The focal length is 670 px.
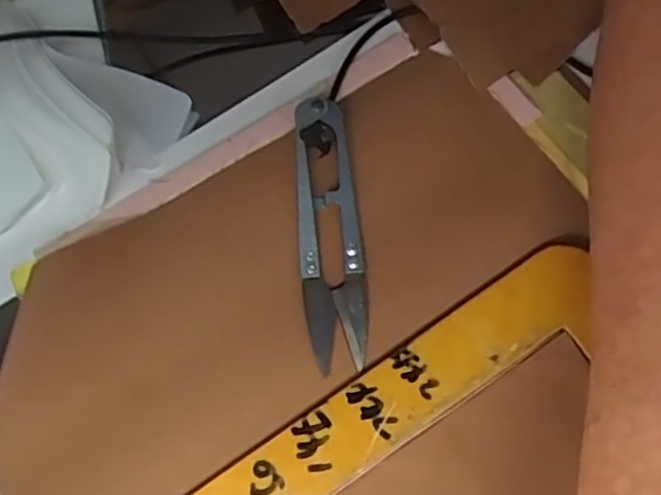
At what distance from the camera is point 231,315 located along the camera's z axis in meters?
0.24

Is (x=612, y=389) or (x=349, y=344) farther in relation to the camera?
(x=349, y=344)

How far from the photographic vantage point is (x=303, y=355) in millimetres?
236

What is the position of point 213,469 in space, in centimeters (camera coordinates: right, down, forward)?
(-3.9, 7.5, 22.6)

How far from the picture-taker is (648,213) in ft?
0.59

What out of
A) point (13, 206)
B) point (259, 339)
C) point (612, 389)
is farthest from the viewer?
point (13, 206)

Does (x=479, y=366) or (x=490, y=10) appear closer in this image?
(x=479, y=366)

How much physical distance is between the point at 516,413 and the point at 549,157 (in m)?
0.10

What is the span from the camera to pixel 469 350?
0.23 metres

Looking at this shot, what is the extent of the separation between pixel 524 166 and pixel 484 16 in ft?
0.21

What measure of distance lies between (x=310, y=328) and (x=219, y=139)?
0.279 ft

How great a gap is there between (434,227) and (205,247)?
86 mm

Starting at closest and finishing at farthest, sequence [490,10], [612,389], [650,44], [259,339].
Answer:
[612,389] → [650,44] → [259,339] → [490,10]

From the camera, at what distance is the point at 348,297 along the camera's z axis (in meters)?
0.24

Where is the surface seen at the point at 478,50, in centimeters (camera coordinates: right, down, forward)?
(5.7, -7.6, 26.0)

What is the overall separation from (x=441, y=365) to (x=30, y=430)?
0.14 meters

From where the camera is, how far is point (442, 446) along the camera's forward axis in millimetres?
217

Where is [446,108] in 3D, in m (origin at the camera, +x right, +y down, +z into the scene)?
(0.045, -0.054, 0.262)

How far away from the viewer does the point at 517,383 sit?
22.1cm

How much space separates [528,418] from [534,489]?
22mm

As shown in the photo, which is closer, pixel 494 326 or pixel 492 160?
pixel 494 326

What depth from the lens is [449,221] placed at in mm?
248

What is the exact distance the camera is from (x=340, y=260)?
9.60 inches
